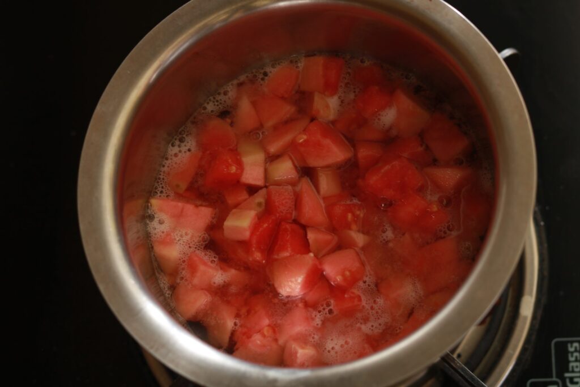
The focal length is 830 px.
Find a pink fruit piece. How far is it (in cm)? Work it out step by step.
Position in the image: (294, 273)
Opposite edges: (271, 279), (320, 268)
Size in the image = √((320 − 271)² + (279 − 268)²) = 50 px
True size ≈ 2.2 cm
Distance from the camera = focal length × true size ÷ size in the image = 830 × 2.2 ÷ 50 = 36.5 cm
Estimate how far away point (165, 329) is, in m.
0.307
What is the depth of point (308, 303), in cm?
36.3
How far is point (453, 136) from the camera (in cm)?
37.0
